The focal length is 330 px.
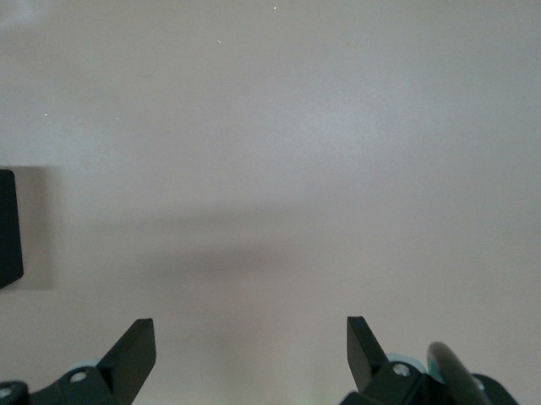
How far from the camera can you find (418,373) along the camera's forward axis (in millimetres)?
105

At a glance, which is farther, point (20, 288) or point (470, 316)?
point (20, 288)

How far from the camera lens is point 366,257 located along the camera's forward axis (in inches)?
24.77

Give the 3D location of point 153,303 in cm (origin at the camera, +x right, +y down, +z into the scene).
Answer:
(-24.4, 20.4, 66.7)

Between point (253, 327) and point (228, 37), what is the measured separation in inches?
22.06

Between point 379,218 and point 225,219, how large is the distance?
0.294 metres

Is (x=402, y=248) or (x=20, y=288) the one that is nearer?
(x=402, y=248)

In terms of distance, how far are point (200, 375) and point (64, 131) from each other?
0.564 m

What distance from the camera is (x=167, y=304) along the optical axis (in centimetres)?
66.5

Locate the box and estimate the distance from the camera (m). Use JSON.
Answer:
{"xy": [8, 228], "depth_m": 0.622}

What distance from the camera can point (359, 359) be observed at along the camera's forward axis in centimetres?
13.2

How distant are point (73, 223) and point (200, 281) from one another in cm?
28.3

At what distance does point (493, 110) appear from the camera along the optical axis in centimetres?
58.1

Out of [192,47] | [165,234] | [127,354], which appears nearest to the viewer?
[127,354]

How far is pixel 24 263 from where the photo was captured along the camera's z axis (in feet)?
2.197

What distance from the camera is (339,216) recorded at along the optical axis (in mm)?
622

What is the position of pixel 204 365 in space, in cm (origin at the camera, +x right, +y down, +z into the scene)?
(-14.3, 33.8, 67.7)

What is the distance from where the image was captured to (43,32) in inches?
24.01
